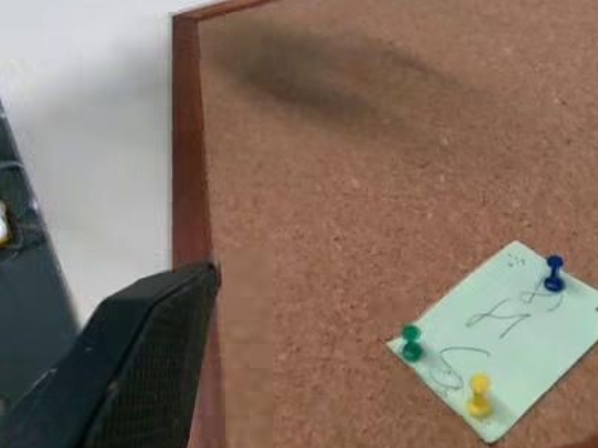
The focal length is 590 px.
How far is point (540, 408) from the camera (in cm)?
18.7
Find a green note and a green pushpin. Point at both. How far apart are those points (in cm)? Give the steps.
Green note: at (518, 333), depth: about 20.6 cm
Green pushpin: at (413, 350), depth: about 20.6 cm
Gap across the image: about 3.8 cm
Depth gap = 20.6 - 20.6 = 0.0 cm
Straight-line distance = sqrt(gap across the image^2 + depth gap^2) = sqrt(3.8^2 + 0.0^2) = 3.8 cm
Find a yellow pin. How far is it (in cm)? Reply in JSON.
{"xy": [478, 404], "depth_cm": 18.6}
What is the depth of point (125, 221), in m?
0.292
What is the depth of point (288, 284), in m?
0.239
